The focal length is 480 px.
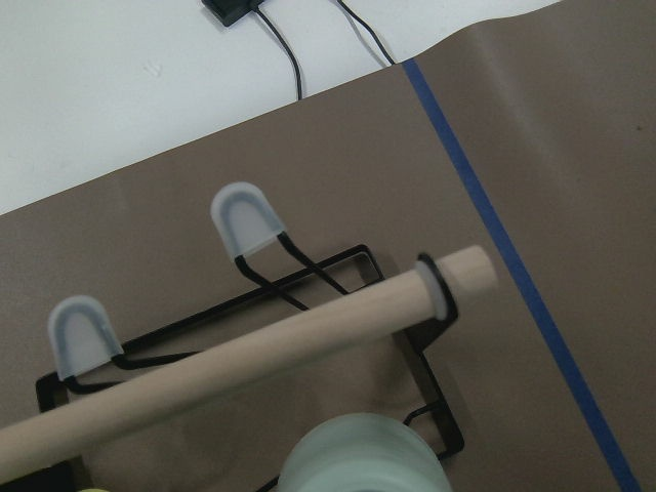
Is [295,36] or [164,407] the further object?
[295,36]

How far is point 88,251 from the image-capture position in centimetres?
33.3

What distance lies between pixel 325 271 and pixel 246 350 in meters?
0.20

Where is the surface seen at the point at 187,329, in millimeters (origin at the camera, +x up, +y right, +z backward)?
(-53, -91, -307)

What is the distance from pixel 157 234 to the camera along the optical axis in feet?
1.09

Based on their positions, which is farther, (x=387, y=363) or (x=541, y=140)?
(x=541, y=140)

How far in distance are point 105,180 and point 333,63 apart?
236 millimetres

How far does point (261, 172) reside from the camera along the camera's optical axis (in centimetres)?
33.8

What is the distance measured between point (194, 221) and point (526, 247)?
22.3 cm

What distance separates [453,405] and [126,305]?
0.717 feet

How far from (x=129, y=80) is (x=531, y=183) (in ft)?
1.26

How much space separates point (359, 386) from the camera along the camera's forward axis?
288mm

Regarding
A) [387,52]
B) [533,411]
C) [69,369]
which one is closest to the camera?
[69,369]

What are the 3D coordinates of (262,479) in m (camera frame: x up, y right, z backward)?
(-0.135, -0.038, -0.279)

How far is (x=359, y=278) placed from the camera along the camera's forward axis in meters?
0.31

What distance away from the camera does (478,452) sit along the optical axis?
0.895 ft

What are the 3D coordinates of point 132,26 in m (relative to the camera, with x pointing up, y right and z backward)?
(0.229, -0.201, -0.489)

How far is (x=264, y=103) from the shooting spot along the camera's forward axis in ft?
1.47

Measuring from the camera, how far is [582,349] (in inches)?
11.17

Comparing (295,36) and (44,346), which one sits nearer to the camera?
(44,346)

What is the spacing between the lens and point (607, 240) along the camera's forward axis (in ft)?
0.99

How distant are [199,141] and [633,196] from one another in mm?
298

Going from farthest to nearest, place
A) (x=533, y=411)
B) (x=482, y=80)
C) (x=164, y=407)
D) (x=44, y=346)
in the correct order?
(x=482, y=80), (x=44, y=346), (x=533, y=411), (x=164, y=407)
